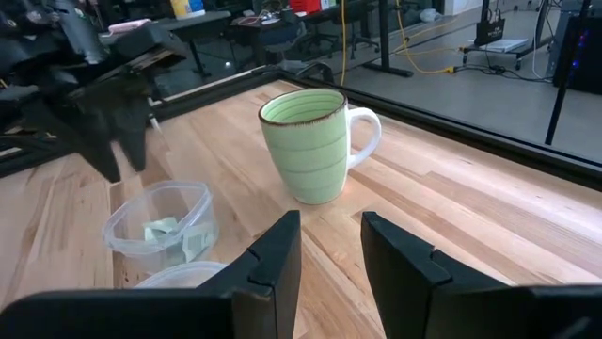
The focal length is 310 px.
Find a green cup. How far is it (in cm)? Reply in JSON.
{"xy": [314, 145], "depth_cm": 28.4}
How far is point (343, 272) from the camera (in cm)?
25.0
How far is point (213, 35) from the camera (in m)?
1.196
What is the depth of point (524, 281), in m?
0.216
